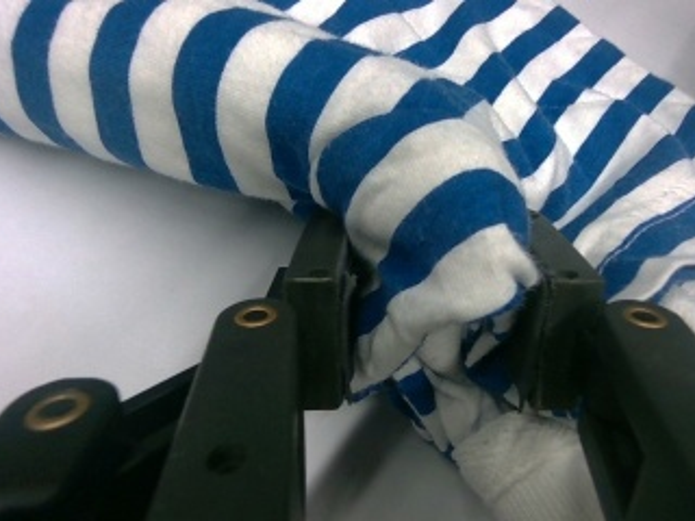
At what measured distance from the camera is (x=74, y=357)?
0.333 ft

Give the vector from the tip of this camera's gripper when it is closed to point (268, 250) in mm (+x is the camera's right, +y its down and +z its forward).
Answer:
(-39, -4, 6)

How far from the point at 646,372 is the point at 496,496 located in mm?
38

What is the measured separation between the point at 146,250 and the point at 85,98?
34 millimetres

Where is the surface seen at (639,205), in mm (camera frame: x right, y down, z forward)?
(70, -13, 107)

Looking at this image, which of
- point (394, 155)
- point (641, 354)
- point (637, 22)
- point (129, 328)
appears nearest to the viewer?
point (641, 354)

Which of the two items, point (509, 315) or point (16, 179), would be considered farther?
point (16, 179)

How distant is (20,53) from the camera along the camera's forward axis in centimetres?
10.3

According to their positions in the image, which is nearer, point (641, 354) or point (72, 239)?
point (641, 354)

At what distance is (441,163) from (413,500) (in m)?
0.066

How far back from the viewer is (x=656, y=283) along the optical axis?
0.322 ft

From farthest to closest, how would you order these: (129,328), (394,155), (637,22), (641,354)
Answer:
(637,22), (129,328), (394,155), (641,354)

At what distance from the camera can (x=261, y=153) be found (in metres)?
0.091

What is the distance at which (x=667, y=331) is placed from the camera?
0.065 metres

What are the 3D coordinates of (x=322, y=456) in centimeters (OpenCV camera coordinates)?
(-0.5, 4.0, 9.5)

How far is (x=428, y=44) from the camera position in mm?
125

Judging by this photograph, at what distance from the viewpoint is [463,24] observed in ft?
0.432

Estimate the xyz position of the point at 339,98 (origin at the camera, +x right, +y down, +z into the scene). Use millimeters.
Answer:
(-1, -29, 84)

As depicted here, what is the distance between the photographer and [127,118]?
0.310 feet

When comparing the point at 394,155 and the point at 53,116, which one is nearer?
the point at 394,155

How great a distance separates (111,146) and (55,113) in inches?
0.61

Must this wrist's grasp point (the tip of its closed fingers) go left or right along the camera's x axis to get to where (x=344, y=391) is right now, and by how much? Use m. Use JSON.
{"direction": "left", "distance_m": 0.021}

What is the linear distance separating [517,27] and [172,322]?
0.128 m

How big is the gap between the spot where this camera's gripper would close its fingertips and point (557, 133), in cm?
4.6

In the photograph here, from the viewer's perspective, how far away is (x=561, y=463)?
7.8cm

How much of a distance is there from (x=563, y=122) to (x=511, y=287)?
0.071 m

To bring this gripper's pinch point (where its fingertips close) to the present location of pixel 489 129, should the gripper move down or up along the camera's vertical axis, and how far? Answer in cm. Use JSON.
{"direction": "up", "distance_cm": 2.7}
